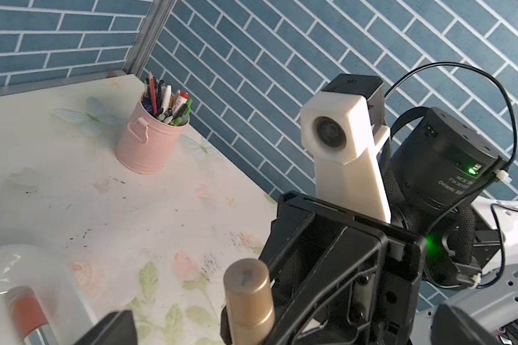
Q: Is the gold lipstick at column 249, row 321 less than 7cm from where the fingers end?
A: yes
